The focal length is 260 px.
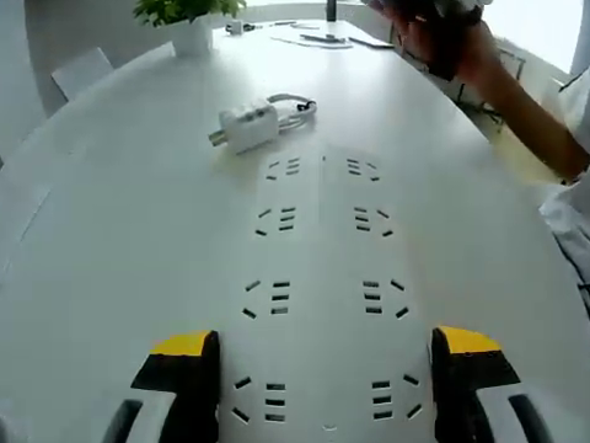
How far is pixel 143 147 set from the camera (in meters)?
0.269

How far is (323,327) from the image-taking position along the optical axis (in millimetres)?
99

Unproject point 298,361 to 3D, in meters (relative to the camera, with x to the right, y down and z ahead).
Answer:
(0.000, 0.054, 0.091)

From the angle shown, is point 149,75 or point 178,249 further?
point 149,75

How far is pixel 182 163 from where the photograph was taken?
0.772ft

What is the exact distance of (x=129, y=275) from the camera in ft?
0.505

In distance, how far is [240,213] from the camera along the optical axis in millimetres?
185

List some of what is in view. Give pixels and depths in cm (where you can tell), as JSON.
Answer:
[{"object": "charger", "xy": [246, 126], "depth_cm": 21.8}, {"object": "coiled pale cable", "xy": [300, 112]}, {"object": "round white desk", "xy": [74, 276]}, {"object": "flat white power strip", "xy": [326, 313], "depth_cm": 10.3}]

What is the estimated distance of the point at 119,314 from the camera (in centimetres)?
13.4

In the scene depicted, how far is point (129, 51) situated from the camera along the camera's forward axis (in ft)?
5.580

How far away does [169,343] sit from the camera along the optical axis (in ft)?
0.296

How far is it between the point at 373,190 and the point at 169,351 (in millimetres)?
140

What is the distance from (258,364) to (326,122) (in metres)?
0.248

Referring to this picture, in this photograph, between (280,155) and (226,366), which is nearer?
(226,366)

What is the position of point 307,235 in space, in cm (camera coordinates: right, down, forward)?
(0.7, 0.7, 13.2)

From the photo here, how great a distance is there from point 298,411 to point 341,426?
0.017m

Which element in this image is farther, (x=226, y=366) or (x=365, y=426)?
(x=226, y=366)

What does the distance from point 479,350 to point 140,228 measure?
22.5 centimetres
